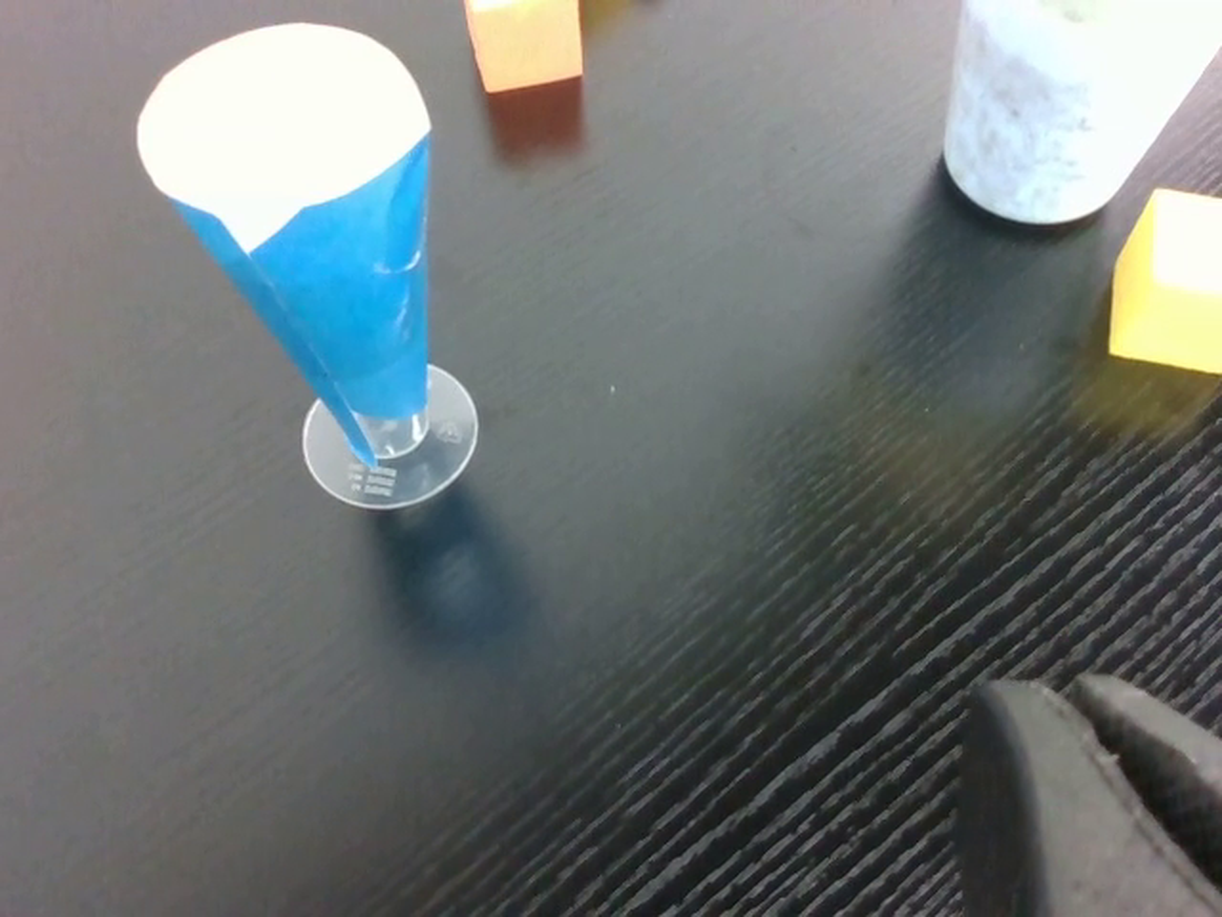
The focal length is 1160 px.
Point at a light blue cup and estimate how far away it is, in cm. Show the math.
Location: (1053, 117)
Opposite edges: (948, 112), (1175, 112)
Span in the image = 1175 - 948 = 227 px
Physical span ~ 6.7 cm
Depth = focal length * physical span / span in the image = 1160 * 6.7 / 227 = 34.2 cm
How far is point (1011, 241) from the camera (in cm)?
38.9
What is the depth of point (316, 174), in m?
0.233
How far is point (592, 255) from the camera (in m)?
0.391
